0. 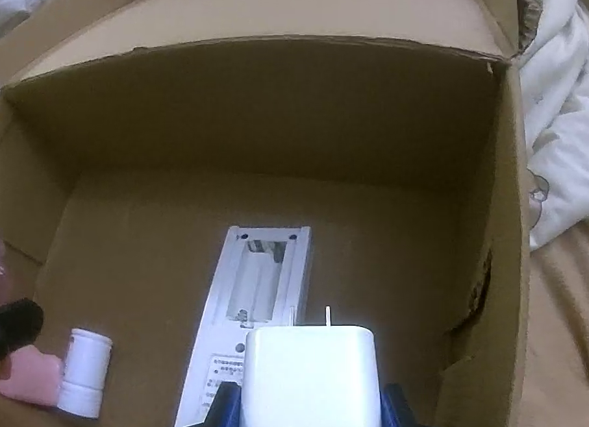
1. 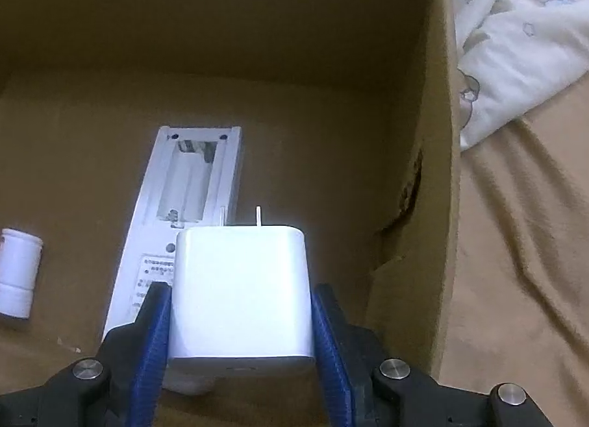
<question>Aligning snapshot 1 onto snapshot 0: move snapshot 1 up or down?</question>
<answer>Down</answer>
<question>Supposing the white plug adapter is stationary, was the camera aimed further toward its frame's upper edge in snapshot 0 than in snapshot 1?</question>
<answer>Yes</answer>
